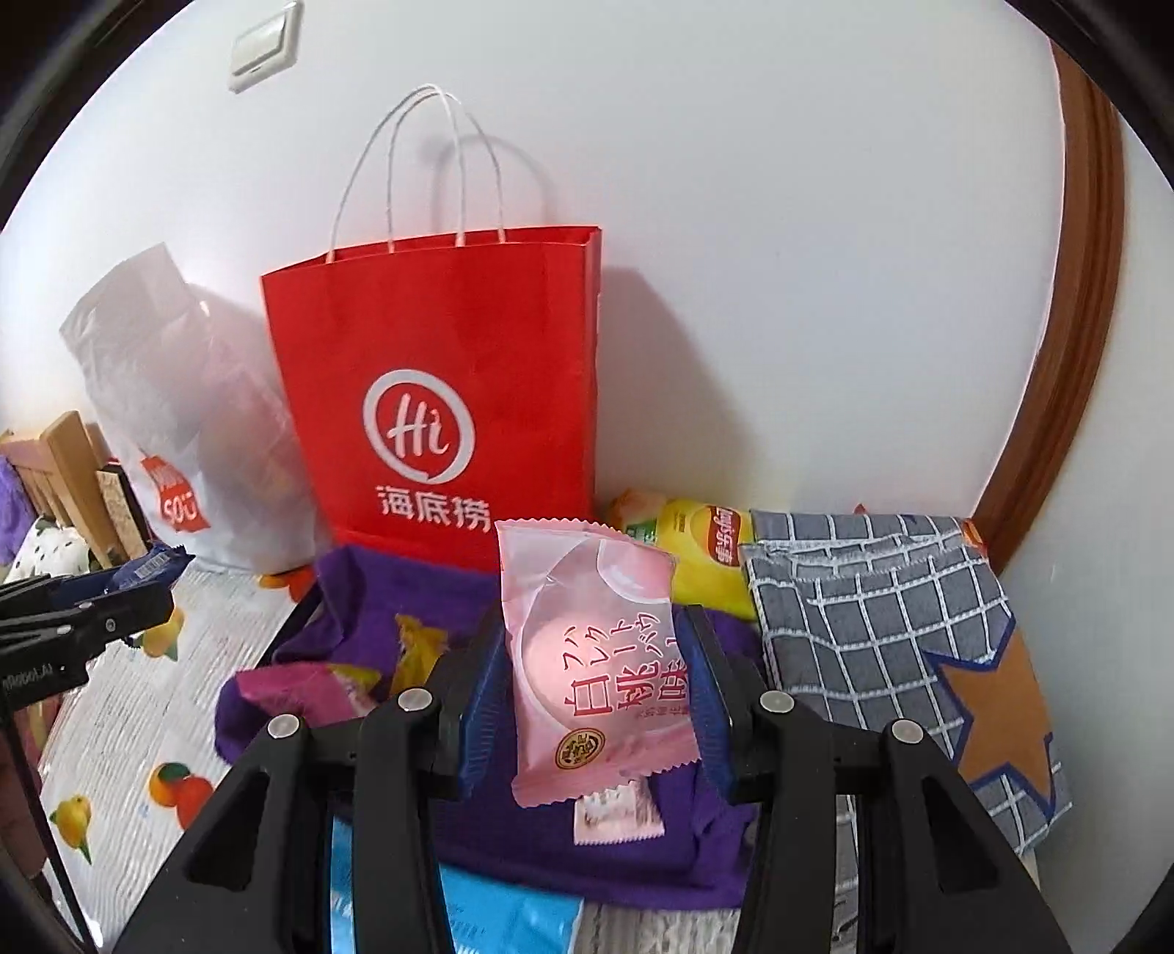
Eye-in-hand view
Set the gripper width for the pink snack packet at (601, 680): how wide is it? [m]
0.038 m.
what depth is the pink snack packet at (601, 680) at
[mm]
93 mm.
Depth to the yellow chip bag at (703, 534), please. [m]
0.366 m.
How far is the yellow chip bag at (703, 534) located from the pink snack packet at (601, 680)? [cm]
28.6 cm.
